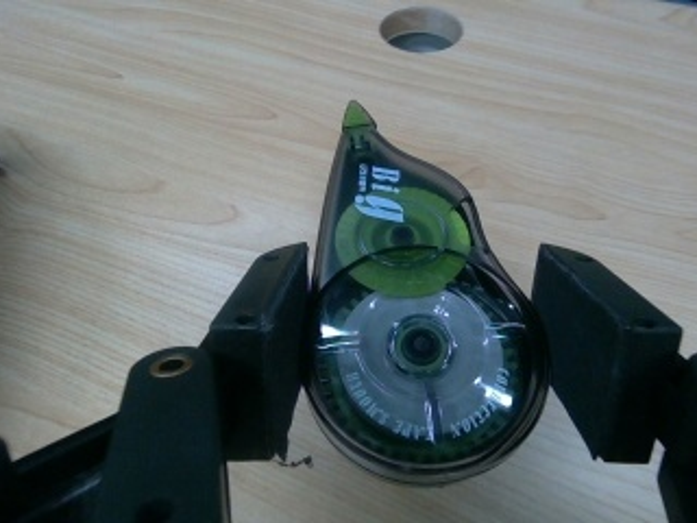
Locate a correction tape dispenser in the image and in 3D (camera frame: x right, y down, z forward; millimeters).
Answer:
(408,327), at (10, 11, 79)

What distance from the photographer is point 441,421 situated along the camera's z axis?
0.074m

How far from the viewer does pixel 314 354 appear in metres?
0.082

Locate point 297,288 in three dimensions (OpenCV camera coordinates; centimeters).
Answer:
(-1.0, 0.5, 9.0)

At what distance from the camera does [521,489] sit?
0.464 feet

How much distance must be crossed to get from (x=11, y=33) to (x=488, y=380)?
358 millimetres

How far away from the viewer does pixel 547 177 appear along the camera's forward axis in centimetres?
21.0

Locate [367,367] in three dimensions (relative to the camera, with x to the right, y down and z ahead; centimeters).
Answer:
(0.3, 1.8, 7.9)

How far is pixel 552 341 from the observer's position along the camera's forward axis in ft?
0.297

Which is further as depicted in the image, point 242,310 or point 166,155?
point 166,155

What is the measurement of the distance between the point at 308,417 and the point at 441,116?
0.525 ft

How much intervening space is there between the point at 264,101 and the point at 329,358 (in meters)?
0.202

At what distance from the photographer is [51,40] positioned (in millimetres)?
295

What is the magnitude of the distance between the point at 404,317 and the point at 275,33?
259 millimetres

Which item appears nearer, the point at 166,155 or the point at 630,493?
the point at 630,493

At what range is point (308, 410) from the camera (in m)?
0.158

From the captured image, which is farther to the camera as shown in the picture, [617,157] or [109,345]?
[617,157]

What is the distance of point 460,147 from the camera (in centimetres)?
22.4
